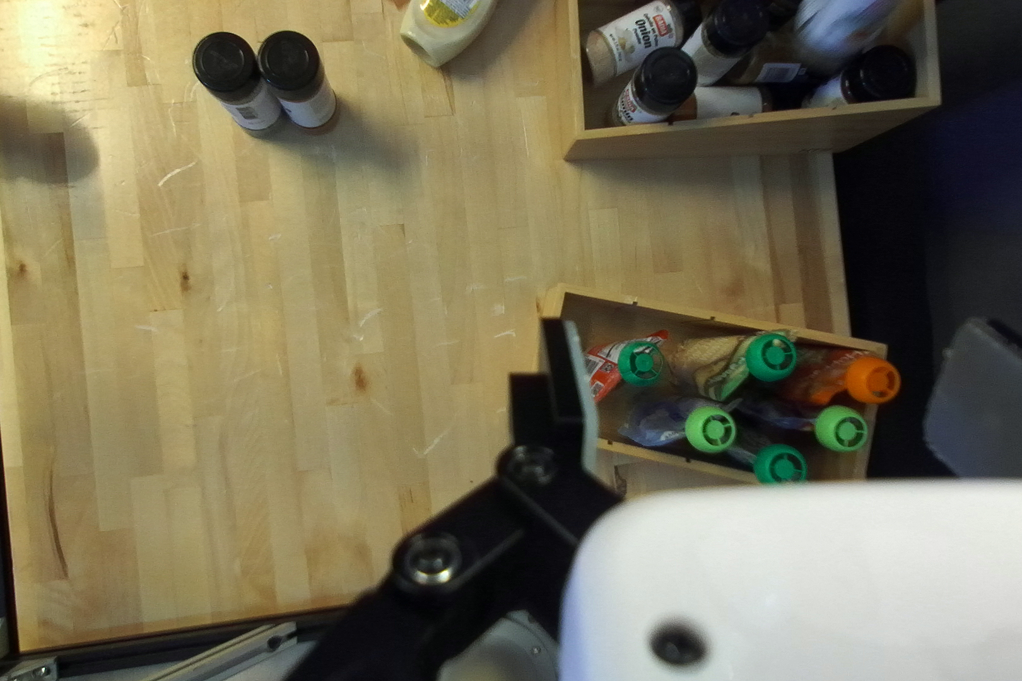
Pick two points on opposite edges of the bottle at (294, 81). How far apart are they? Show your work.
Real size ≈ 4.2 cm
Edge pixels: (271, 90), (324, 70)
Apparent size = √((324 − 271)² + (90 − 70)²) = 57 px
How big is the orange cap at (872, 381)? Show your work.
Real size ≈ 3.2 cm
Edge pixels: (872, 356), (872, 403)
Apparent size = 403 − 356 = 47 px
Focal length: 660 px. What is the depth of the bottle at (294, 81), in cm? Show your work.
Distance = focal length × real size / apparent size = 660 × 4.2 / 57 = 48.6 cm
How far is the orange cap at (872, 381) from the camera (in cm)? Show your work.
Distance = focal length × real size / apparent size = 660 × 3.2 / 47 = 44.9 cm
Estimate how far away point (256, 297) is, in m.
0.583
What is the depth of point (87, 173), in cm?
57.3
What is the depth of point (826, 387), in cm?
47.8
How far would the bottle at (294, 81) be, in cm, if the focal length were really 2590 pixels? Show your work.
Distance = focal length × real size / apparent size = 2590 × 4.2 / 57 = 190.8 cm
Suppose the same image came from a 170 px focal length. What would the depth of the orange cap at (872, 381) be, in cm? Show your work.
Distance = focal length × real size / apparent size = 170 × 3.2 / 47 = 11.6 cm
